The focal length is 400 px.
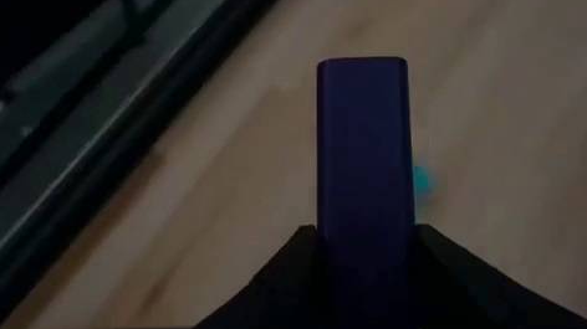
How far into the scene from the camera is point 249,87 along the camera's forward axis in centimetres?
26.5

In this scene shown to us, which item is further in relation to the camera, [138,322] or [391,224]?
[138,322]

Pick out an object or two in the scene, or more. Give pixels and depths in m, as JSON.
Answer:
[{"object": "purple block", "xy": [363, 196], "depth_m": 0.095}]

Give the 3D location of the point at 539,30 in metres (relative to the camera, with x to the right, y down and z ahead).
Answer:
(0.150, -0.082, 0.233)

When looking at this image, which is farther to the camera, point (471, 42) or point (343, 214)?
point (471, 42)

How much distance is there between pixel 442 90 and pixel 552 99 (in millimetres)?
62

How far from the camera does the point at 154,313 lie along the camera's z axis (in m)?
0.225

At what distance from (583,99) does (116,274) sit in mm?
284

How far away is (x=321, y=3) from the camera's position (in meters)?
0.277

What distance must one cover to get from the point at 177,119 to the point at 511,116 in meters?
0.204

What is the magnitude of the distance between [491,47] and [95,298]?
275 millimetres

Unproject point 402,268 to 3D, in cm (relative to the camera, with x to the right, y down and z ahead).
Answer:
(2.5, 2.4, 8.9)

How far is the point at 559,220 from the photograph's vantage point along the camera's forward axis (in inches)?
7.59

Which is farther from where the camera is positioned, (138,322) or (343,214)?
(138,322)

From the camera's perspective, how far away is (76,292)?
240mm

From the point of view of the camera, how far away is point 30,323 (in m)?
0.239

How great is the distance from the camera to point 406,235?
91 millimetres

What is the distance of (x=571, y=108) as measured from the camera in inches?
8.33
